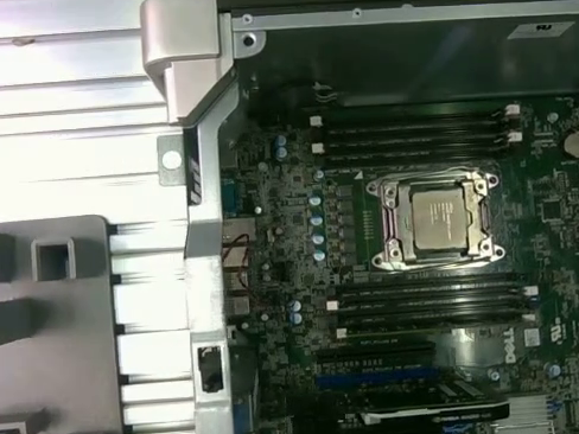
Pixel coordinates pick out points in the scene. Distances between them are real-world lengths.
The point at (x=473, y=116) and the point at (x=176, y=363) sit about 30.0 cm from each other.
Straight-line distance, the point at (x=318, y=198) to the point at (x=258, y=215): 4.7 cm.
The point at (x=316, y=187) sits 36.0 cm from the camera.
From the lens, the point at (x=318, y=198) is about 35.1 cm away.
